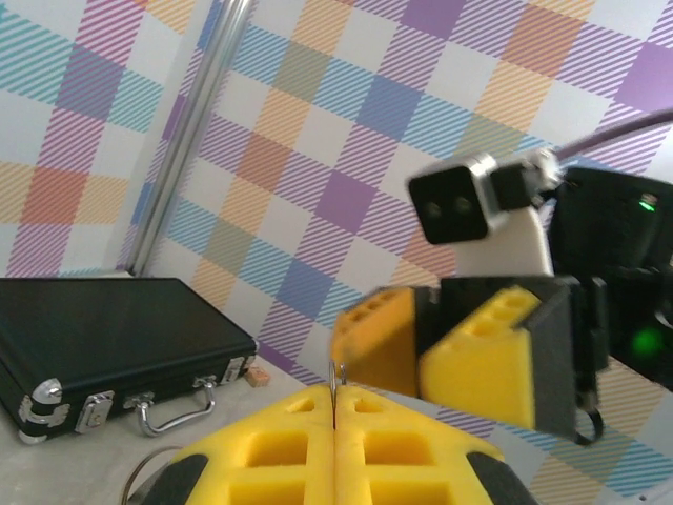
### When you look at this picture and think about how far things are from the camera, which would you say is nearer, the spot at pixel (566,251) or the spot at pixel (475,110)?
The spot at pixel (566,251) is closer to the camera.

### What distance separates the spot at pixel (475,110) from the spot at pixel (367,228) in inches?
Somewhere around 10.2 inches.

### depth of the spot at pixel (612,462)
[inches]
The spot at pixel (612,462) sits about 24.7 inches away.

